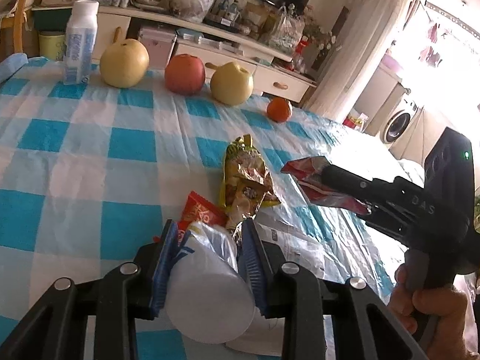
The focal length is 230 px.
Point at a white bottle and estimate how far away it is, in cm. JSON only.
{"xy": [82, 26], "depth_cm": 24.0}
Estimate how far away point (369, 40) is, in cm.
124.7
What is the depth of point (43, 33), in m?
0.925
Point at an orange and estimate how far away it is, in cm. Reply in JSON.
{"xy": [278, 109], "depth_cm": 42.9}
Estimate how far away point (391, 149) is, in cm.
219.8
